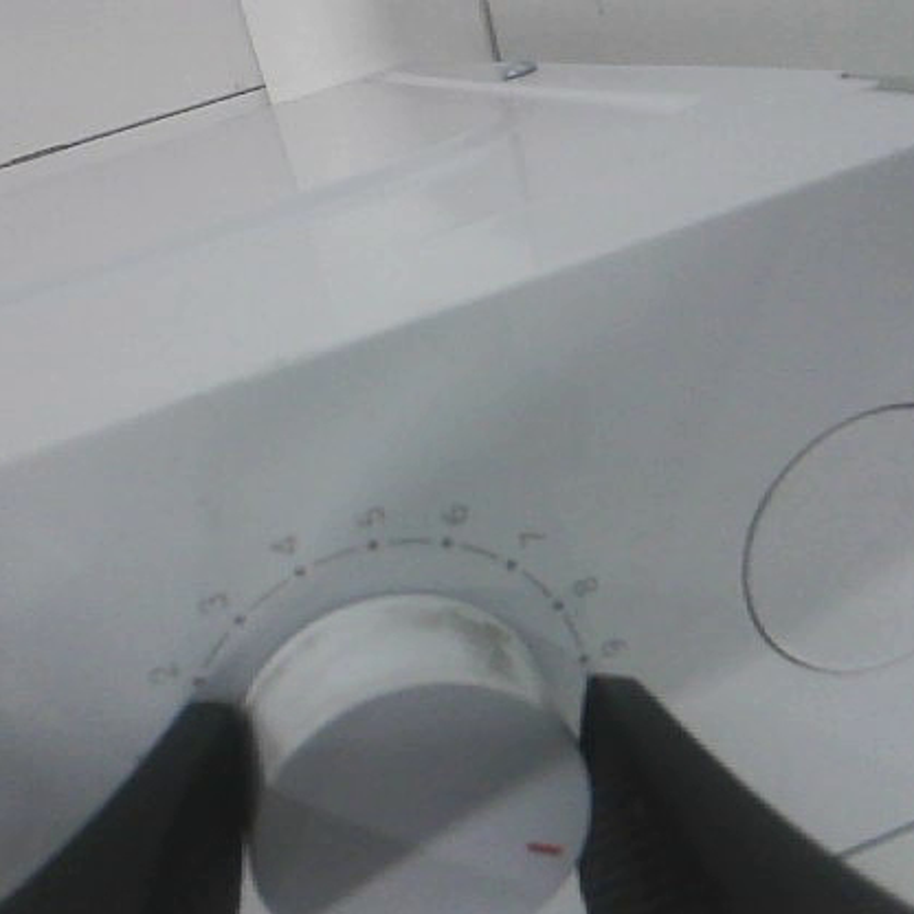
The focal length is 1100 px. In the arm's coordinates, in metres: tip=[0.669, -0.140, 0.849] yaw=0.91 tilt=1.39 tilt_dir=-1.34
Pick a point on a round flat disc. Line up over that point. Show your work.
Round flat disc: at (879, 539)
Where the gripper would land: (386, 773)
Error right in the image ≈ -0.011 m, after correcting for the viewing angle (in raw pixels, the point is right of the landing spot)
Error up in the image ≈ -0.002 m
Image right, in the arm's axes = (cos(yaw), sin(yaw)) = (cos(0.91), sin(0.91)) = (0.614, 0.790)
Image up, in the arm's axes = (-sin(yaw), cos(yaw)) = (-0.790, 0.614)
Move = error right × image right + error up × image up = -0.011 × (0.614, 0.790) + (-0.002) × (-0.790, 0.614) = (-0.005, -0.010) m
New position = tip + move = (0.669, -0.140) + (-0.005, -0.010) = (0.664, -0.150) m
Length of the move = √((-0.005)² + (-0.010)²) = 0.011 m
Lined up before moving (within 0.02 m)? 0.011 < 0.02, so yes
